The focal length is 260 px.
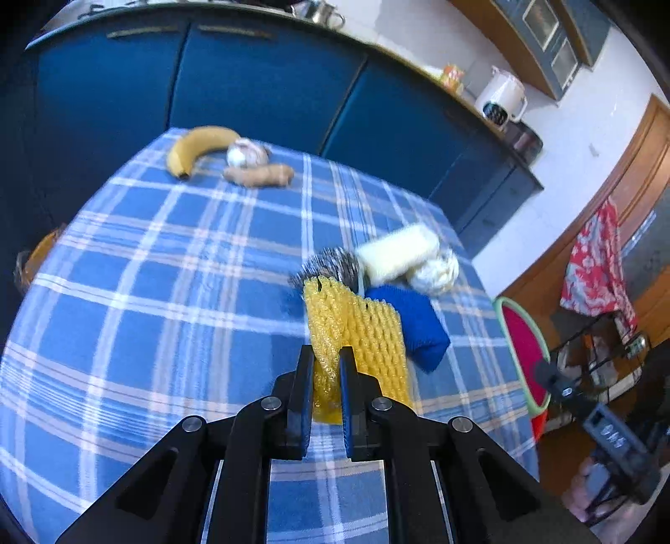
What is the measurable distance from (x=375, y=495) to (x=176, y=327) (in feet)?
0.593

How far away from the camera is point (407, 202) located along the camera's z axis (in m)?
0.435

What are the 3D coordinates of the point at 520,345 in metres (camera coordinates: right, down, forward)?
(0.435, 0.136, 0.460)

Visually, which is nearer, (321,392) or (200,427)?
(200,427)

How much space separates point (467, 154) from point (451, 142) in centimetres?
11.0

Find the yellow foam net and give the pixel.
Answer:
(355, 334)

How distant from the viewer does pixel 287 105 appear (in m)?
0.457

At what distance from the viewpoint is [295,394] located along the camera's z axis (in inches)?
3.13

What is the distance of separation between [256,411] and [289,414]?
0.010 m

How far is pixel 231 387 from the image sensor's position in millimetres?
148

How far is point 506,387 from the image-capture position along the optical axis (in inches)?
9.79

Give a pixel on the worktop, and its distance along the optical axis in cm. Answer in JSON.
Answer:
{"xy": [168, 293], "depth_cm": 16.7}

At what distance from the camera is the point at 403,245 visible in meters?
0.250

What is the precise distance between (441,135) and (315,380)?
2.612ft

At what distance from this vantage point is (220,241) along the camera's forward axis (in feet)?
0.711

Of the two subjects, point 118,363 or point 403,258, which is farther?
point 403,258

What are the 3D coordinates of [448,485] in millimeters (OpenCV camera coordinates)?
(33, 55, 50)

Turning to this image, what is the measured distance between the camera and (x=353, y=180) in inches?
15.67

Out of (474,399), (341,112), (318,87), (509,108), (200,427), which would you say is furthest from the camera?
(509,108)
